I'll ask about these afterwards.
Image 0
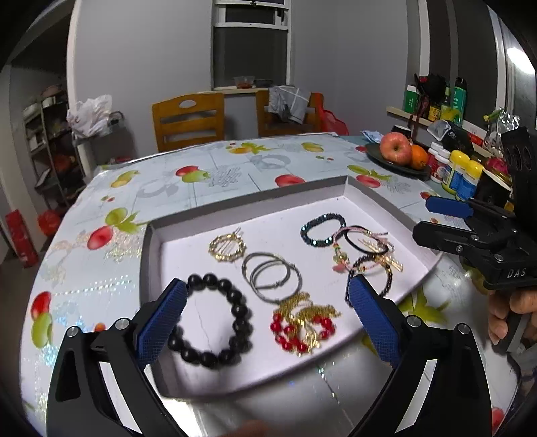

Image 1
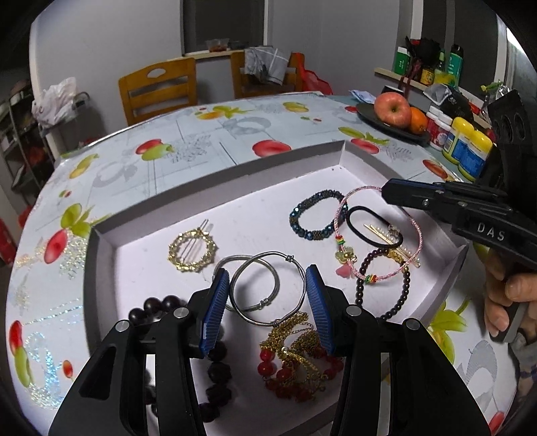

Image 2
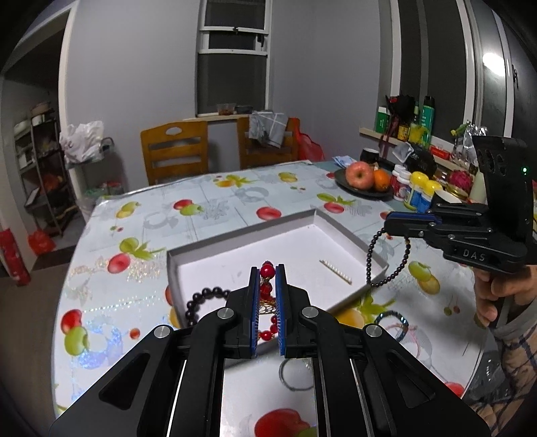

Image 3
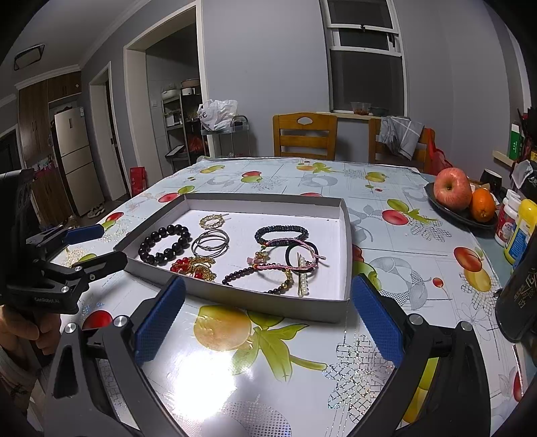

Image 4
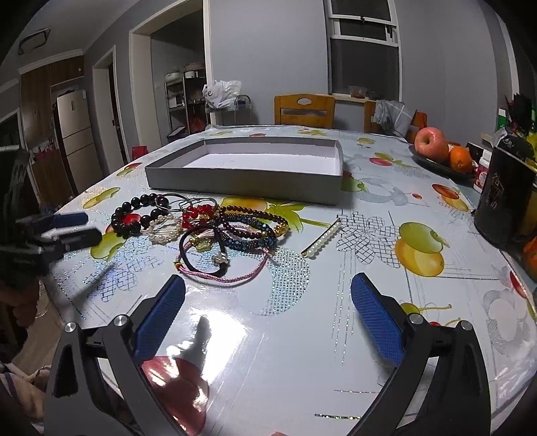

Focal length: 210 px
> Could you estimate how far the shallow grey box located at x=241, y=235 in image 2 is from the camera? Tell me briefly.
35.3cm, roughly.
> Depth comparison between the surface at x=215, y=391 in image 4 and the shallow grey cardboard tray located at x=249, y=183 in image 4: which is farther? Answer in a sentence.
The shallow grey cardboard tray located at x=249, y=183 in image 4 is farther.
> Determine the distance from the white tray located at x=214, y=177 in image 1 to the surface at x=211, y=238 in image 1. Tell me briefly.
5.5cm
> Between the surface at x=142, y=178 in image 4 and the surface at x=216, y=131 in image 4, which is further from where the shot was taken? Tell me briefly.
The surface at x=216, y=131 in image 4, by depth.
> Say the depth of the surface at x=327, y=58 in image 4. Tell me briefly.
Maybe 103.5cm.
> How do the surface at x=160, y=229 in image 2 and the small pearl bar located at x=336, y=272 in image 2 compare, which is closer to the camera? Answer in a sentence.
It's the small pearl bar located at x=336, y=272 in image 2.
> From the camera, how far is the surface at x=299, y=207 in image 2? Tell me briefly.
Approximately 49.8cm.
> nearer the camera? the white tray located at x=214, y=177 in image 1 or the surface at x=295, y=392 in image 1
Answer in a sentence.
The surface at x=295, y=392 in image 1 is closest.
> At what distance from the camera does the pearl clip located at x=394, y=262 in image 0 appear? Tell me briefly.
Approximately 20.7cm.
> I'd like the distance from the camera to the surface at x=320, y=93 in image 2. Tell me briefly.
About 127.4cm.
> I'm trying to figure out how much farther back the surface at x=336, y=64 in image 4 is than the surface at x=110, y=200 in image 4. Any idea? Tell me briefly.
80.3cm more distance.
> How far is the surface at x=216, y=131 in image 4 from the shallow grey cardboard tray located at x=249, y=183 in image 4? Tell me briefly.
60.3cm
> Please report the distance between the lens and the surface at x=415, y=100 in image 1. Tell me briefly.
Estimated at 64.9cm.
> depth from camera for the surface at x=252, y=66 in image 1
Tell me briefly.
Estimated at 84.0cm.
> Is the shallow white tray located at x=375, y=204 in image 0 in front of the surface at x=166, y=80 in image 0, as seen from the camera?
yes
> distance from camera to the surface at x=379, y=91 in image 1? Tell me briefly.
Approximately 80.8cm.
